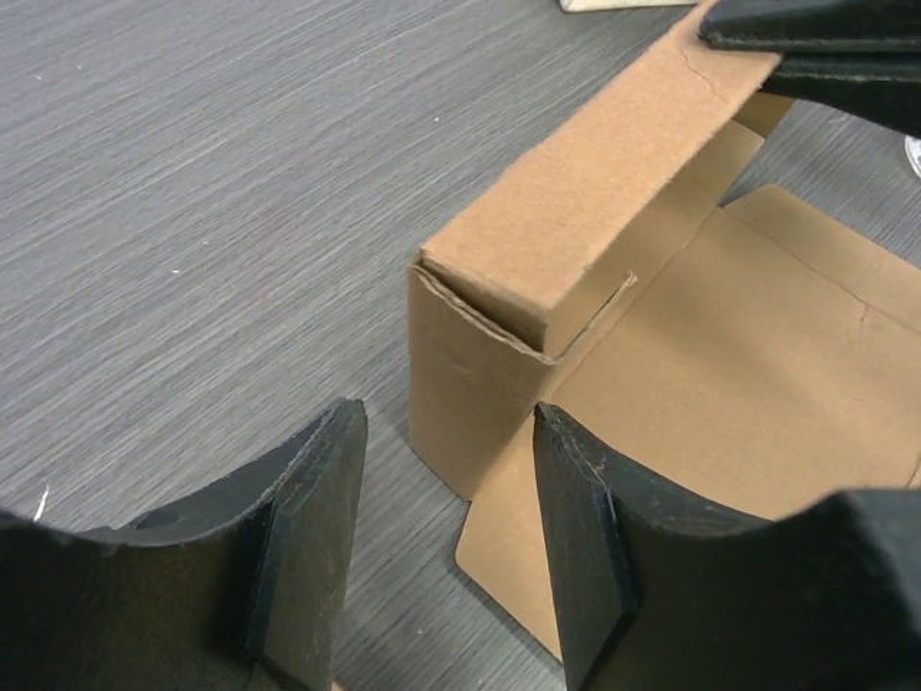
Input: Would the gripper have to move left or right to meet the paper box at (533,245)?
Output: Looks like right.
